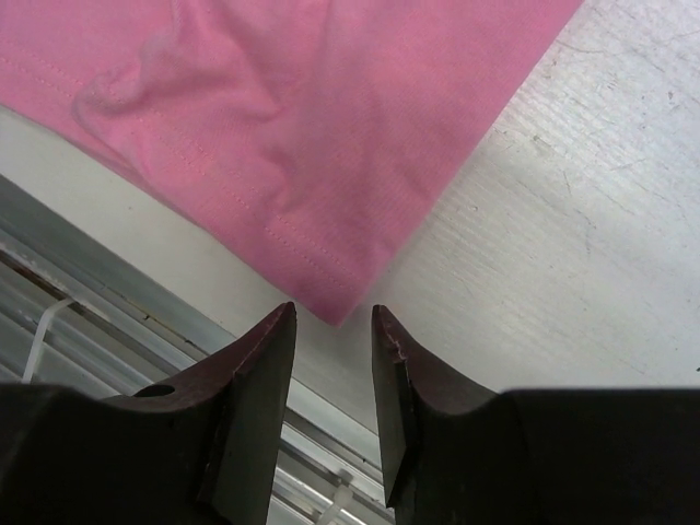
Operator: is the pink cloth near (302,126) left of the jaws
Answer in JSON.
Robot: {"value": true}
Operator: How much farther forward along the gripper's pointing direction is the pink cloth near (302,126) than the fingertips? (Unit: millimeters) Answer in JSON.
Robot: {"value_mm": 48}
